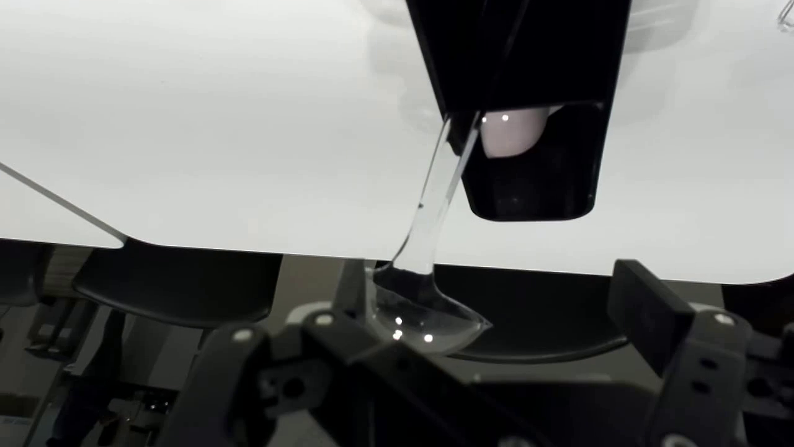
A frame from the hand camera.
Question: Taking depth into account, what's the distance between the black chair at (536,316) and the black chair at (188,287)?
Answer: 26.9 inches

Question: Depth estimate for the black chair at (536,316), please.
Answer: 29.6 inches

